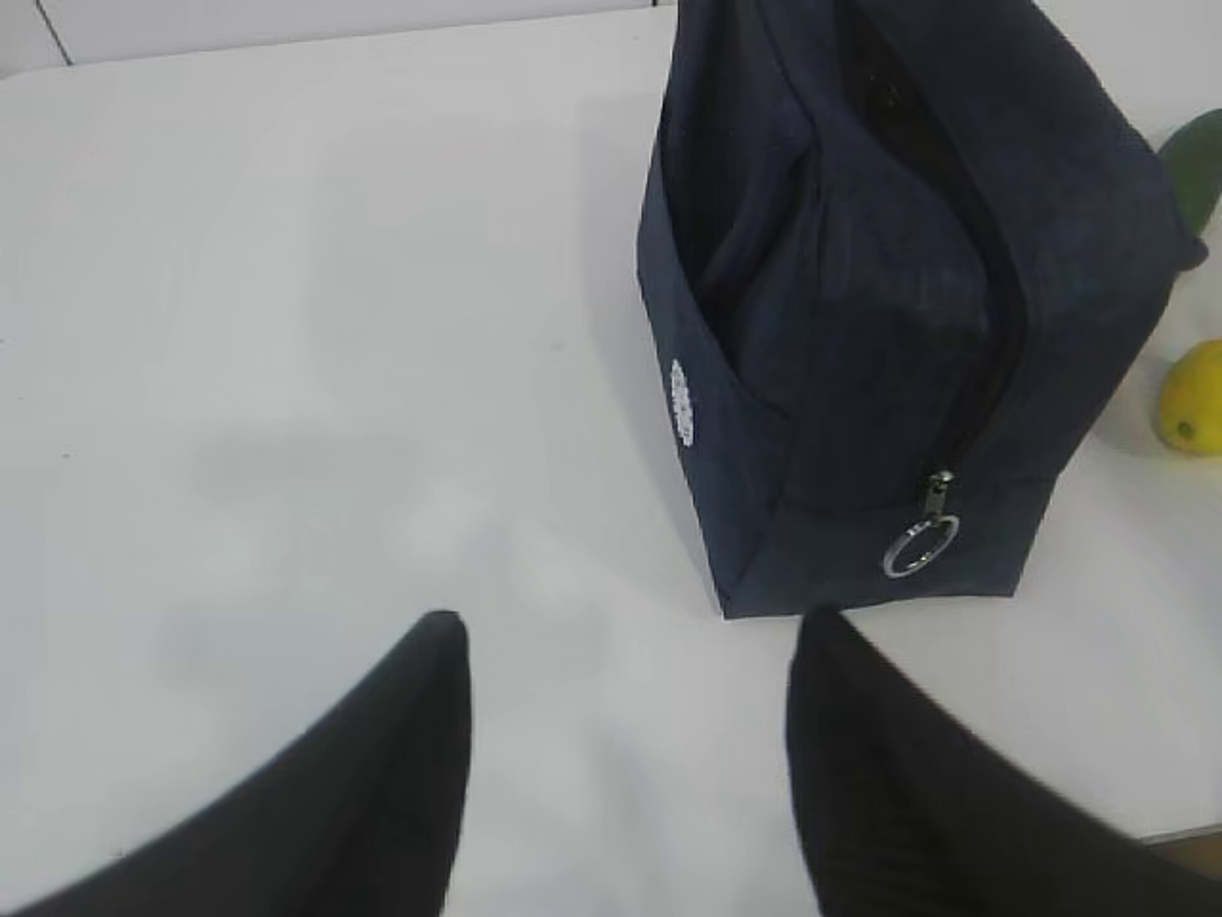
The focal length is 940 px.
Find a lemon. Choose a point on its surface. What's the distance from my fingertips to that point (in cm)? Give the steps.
Where the fingertips would meet: pixel (628, 675), depth ≈ 12.0 cm
Lemon: pixel (1192, 396), depth ≈ 39.8 cm
Ahead = object depth - fingertip depth = 39.8 - 12.0 = 27.8 cm
Right of the fingertips ≈ 24.2 cm
Down from the fingertips ≈ -4.5 cm
Distance = √(ahead² + right² + down²) = √(27.8² + 24.2² + (-4.5)²) = 37.1 cm
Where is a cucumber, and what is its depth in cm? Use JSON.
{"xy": [1200, 161], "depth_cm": 49.2}
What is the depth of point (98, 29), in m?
0.576
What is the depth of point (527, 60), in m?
0.594
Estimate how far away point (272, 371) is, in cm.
44.5
